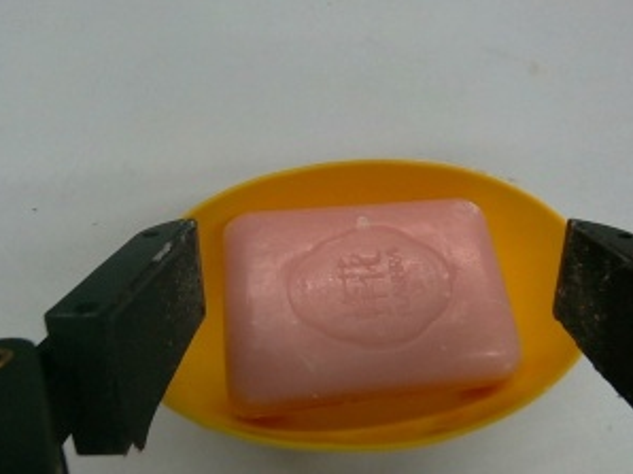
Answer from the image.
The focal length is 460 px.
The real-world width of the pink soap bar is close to 2.0 in.
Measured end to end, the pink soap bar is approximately 2.9 in.
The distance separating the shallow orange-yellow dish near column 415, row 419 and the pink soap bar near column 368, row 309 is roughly 1.2 in.
